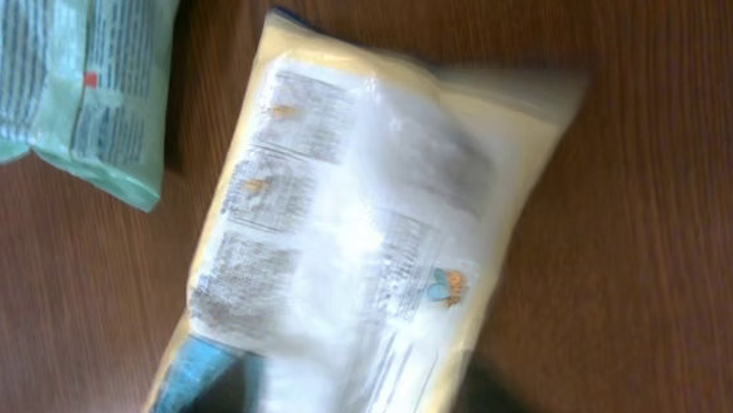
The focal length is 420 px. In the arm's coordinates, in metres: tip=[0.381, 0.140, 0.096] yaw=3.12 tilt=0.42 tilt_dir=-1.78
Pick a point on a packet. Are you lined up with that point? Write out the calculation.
Packet: pixel (66, 81)
Going straight down, the gripper lands at: (338, 299)
Error right in the picture ≈ -0.105 m
Error up in the picture ≈ 0.087 m
Picture right, in the arm's axes = (cos(yaw), sin(yaw)) = (cos(3.12), sin(3.12)) = (-1.000, 0.022)
Picture up, in the arm's axes = (-sin(yaw), cos(yaw)) = (-0.022, -1.000)
Move = error right × picture right + error up × picture up = -0.105 × (-1.000, 0.022) + 0.087 × (-0.022, -1.000) = (0.103, -0.089) m
New position = tip + move = (0.381, 0.140) + (0.103, -0.089) = (0.484, 0.051) m
Length of the move = √(0.103² + (-0.089)²) = 0.136 m
Lined up (within 0.02 m)? 0.136 ≥ 0.02, so no
